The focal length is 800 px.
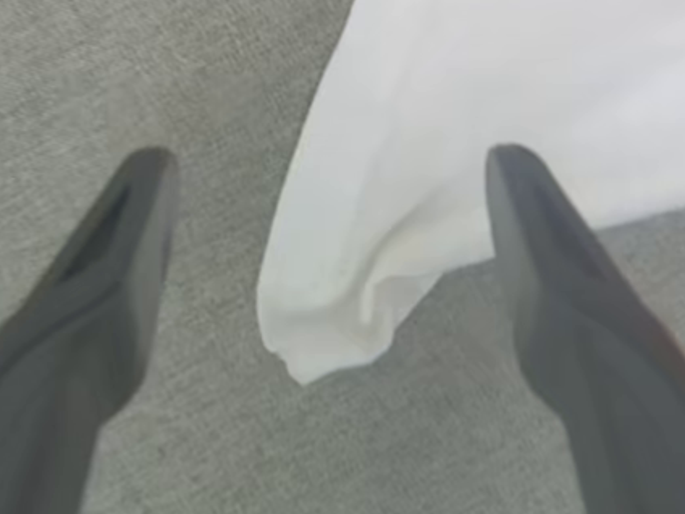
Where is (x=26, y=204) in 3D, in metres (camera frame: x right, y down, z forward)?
(-0.069, -0.012, 0.175)

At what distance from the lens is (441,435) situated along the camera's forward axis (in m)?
0.188

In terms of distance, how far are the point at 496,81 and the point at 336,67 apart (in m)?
0.035

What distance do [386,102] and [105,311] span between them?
102 mm

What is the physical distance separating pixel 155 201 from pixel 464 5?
101 millimetres

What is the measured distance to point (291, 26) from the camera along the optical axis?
0.174 metres

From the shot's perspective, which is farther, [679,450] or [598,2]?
[598,2]

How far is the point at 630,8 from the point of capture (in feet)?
0.531

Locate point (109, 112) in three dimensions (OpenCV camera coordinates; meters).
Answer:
(-0.052, -0.032, 0.174)

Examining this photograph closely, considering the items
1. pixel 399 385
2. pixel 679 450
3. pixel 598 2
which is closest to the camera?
pixel 679 450

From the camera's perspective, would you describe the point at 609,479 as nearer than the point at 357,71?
Yes

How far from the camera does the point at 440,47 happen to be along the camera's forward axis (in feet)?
0.554

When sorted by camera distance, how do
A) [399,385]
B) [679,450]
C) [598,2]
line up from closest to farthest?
[679,450] < [598,2] < [399,385]

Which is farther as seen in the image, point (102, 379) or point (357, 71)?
point (357, 71)

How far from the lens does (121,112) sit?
174 millimetres

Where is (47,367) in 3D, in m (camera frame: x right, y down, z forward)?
(-0.027, 0.010, 0.075)

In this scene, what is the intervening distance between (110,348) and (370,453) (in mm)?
112

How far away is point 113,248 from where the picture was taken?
0.286ft

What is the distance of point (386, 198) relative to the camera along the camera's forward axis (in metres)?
0.171

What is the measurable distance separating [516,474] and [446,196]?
68mm

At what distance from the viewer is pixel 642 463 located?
7.0 cm

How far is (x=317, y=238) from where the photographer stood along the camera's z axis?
0.564 ft

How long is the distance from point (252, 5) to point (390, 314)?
0.247ft
